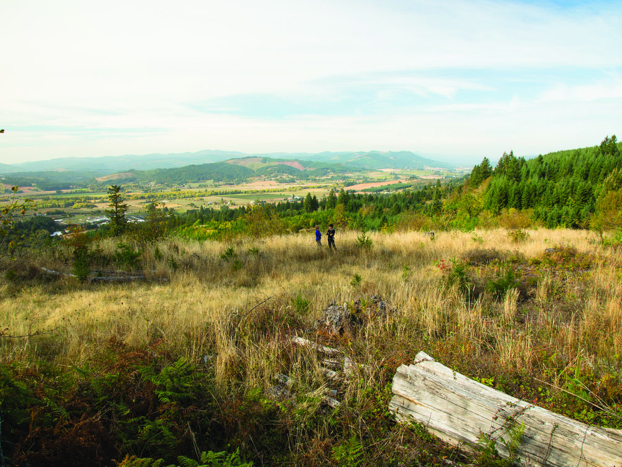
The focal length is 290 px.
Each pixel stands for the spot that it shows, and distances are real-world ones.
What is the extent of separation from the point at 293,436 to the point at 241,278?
5.67m

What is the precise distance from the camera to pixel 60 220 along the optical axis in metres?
21.4

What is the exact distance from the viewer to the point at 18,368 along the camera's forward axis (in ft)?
10.6

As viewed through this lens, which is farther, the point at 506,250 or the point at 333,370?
the point at 506,250

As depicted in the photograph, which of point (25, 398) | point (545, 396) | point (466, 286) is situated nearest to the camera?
point (25, 398)

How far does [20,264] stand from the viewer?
8.13 metres

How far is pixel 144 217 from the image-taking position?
13.6 metres

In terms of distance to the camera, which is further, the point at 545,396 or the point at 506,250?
the point at 506,250

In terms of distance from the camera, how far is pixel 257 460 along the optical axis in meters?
2.70

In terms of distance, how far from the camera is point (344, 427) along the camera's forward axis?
9.37ft

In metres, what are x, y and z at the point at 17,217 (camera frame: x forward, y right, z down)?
(4.63, -4.38, -0.23)

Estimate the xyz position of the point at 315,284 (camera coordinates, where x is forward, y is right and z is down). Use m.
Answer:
(7.57, 0.13, 1.32)

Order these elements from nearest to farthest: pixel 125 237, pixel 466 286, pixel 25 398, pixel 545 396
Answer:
pixel 25 398 → pixel 545 396 → pixel 466 286 → pixel 125 237

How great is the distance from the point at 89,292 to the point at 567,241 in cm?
1579

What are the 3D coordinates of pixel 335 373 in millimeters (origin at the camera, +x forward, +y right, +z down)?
(3603, 312, 1723)

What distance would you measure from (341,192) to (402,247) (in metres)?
62.3

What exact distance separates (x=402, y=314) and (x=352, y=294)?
1531 millimetres

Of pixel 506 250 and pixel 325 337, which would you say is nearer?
pixel 325 337

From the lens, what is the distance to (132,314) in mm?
5702

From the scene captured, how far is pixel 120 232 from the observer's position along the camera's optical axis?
524 inches

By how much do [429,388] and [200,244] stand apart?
11018mm

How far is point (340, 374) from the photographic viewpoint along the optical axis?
3.59 meters

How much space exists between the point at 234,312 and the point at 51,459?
317cm
